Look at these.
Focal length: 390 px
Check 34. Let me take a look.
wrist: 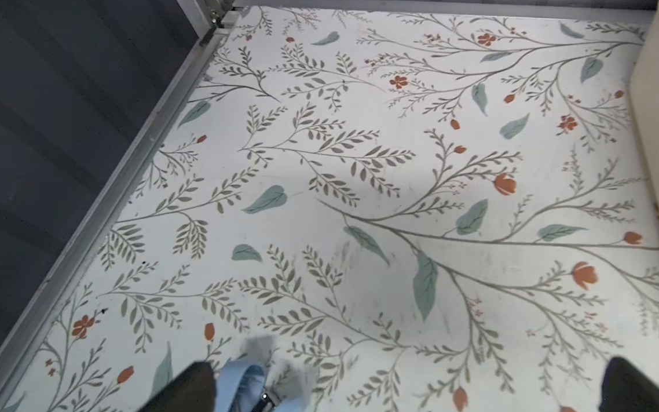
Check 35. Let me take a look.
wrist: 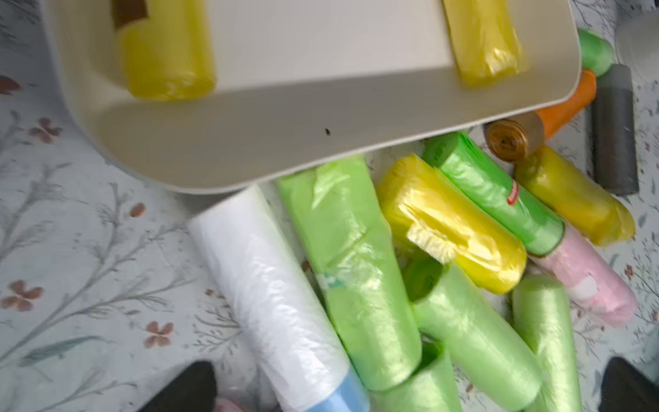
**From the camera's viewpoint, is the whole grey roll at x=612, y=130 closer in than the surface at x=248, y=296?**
No

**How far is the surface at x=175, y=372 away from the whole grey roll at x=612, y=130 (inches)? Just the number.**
18.1

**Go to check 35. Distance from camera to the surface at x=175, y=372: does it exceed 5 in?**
Yes

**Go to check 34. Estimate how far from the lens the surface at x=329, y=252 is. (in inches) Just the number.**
10.7

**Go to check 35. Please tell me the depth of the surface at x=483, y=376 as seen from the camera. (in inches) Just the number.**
11.3

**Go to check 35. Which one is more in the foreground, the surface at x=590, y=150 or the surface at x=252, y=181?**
surface at x=252, y=181

